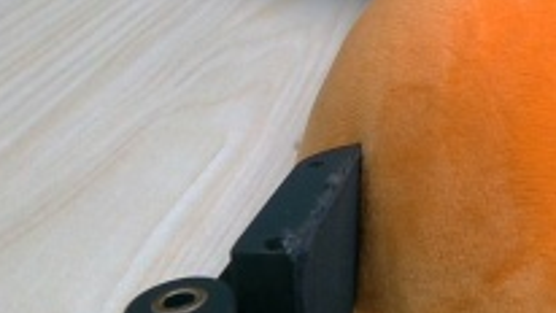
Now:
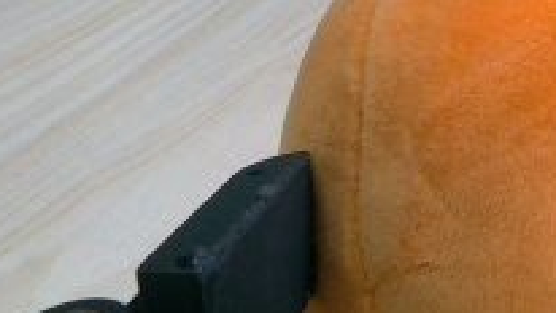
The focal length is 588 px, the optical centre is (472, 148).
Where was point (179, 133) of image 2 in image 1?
[75, 188]
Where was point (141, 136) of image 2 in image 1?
[37, 196]
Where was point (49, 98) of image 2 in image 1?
out of view
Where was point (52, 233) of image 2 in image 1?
out of view
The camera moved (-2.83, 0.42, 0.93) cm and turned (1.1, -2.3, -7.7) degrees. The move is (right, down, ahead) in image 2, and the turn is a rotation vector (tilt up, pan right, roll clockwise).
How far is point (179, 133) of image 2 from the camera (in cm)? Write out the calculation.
In image 1: (75, 188)
Lens distortion: small
Without the rotation = (75, 188) rotated by (-1.1, 2.3, 7.7) degrees = (106, 147)
Disparity in x = 106 - 179 = -73 px
Pixels from centre = 106 - 472 = -366 px
Depth = (focal length * move right - pixels from centre * move ahead) / disparity = (588 * (-2.83) - (-366) * 0.93) / (-73) = (-1664.04 - (-340.38)) / (-73) = -1323.66 / (-73) = 18.1 cm
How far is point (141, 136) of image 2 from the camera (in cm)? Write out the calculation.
In image 1: (37, 196)
Lens distortion: small
Without the rotation = (37, 196) rotated by (-1.1, 2.3, 7.7) degrees = (69, 150)
Disparity in x = 69 - 141 = -72 px
Pixels from centre = 69 - 472 = -403 px
Depth = (focal length * move right - pixels from centre * move ahead) / disparity = (588 * (-2.83) - (-403) * 0.93) / (-72) = (-1664.04 - (-374.79)) / (-72) = -1289.25 / (-72) = 17.9 cm
